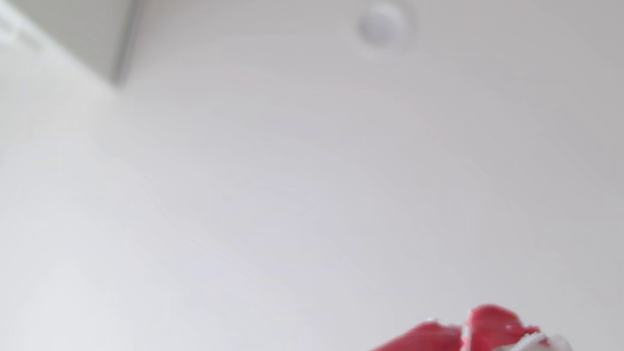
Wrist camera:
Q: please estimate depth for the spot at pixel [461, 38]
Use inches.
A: ~37.2 in
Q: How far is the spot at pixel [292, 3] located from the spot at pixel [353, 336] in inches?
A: ~17.5 in
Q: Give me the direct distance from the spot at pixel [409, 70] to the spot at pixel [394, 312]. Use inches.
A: ~12.2 in
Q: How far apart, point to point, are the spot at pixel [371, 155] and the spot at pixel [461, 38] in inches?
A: ~7.6 in
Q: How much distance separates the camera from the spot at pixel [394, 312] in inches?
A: ~35.5 in
